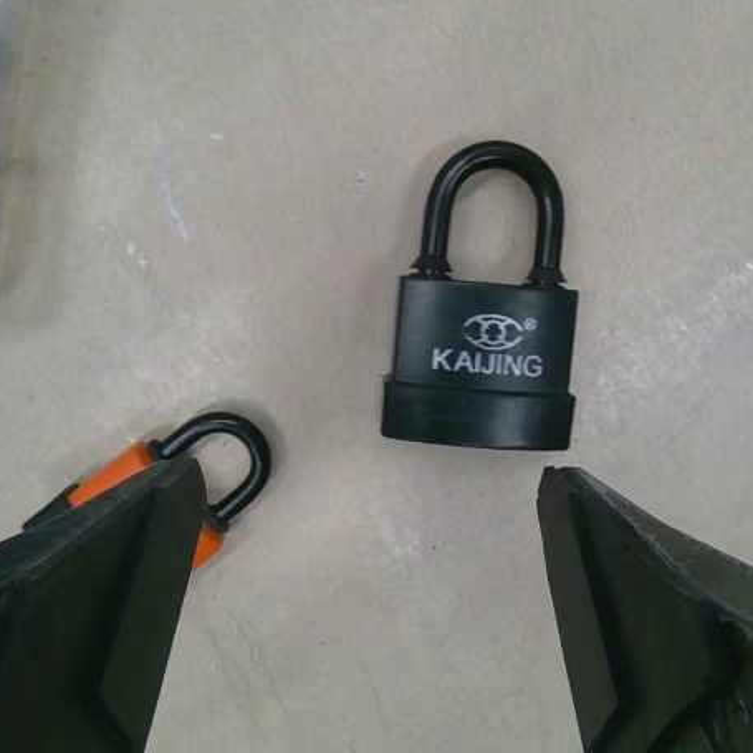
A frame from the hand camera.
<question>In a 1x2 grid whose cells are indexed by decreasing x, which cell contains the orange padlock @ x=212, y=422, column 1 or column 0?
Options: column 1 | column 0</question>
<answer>column 1</answer>
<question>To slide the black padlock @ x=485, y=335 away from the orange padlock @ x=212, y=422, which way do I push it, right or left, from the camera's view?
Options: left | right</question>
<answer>right</answer>
